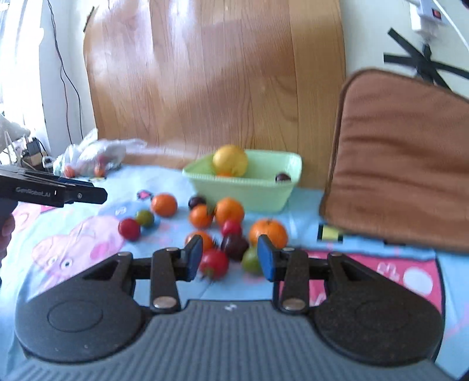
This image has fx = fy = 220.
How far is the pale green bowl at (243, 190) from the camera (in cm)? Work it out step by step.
Actual size ≈ 15.0 cm
Edge pixels: (186, 177), (298, 183)
Apparent size = sqrt((298 - 186)^2 + (183 - 177)^2) = 112 px
Distance = focal length * actual size / apparent size = 220 * 15.0 / 112 = 29.5 cm
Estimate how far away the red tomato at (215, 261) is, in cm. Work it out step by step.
Actual size ≈ 2.8 cm
Edge pixels: (208, 278), (221, 250)
Apparent size = sqrt((221 - 208)^2 + (278 - 250)^2) = 31 px
Distance = focal length * actual size / apparent size = 220 * 2.8 / 31 = 19.9 cm
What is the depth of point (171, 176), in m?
0.439
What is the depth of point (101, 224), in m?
0.283
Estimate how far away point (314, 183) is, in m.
0.390
